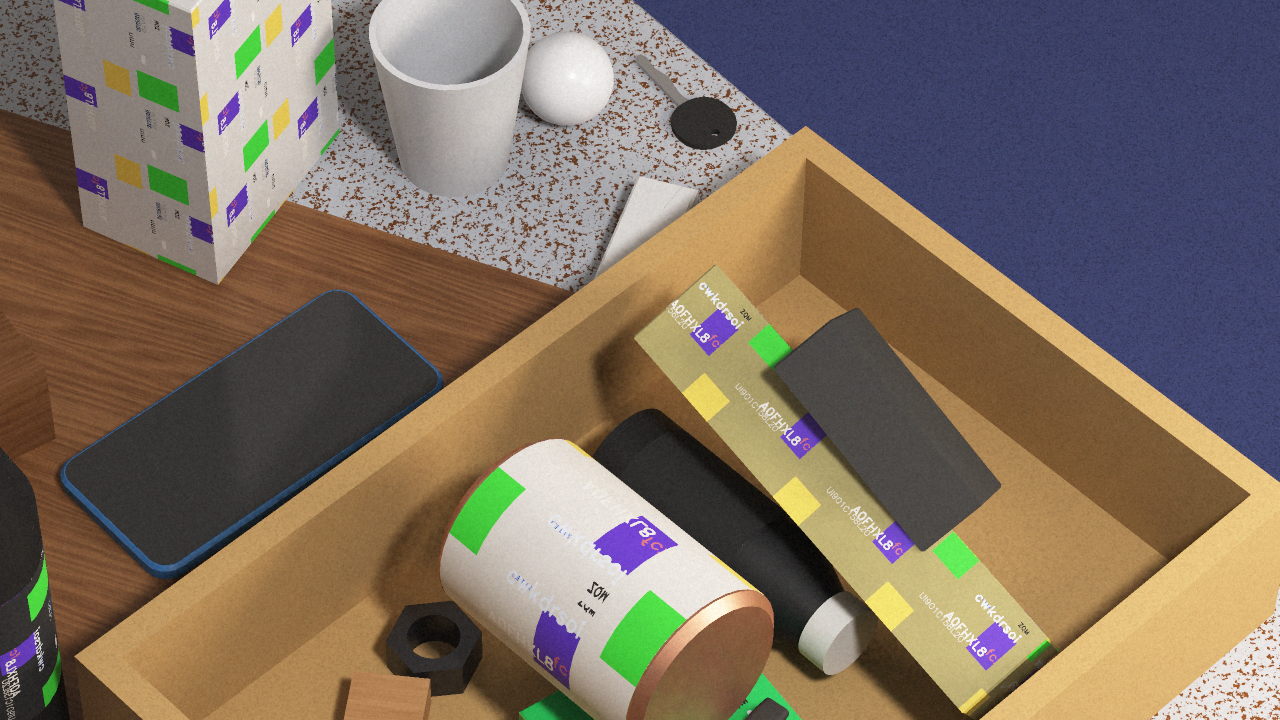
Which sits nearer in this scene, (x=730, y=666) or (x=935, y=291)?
(x=730, y=666)

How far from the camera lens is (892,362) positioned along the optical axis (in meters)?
1.728

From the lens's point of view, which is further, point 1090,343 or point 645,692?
point 1090,343

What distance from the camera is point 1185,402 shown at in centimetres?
275.9

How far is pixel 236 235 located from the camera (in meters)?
1.863

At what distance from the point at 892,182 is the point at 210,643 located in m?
1.238

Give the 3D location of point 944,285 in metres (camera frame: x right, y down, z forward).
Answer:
(0.120, -0.029, 1.788)

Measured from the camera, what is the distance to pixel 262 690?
173.3cm

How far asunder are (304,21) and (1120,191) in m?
1.117

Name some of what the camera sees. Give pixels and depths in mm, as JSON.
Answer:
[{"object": "phone", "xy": [249, 433], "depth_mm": 1806}, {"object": "box", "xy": [888, 427], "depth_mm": 1682}]

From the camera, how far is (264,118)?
1.843m

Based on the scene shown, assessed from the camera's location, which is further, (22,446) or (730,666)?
(22,446)

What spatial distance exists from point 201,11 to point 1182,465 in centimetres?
41.5

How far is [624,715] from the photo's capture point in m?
1.624

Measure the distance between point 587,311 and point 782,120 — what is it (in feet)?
3.793

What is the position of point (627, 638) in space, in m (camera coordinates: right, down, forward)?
(-0.004, 0.100, 1.620)

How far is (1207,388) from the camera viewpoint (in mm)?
2766

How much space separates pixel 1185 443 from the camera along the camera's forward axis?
172.2 cm
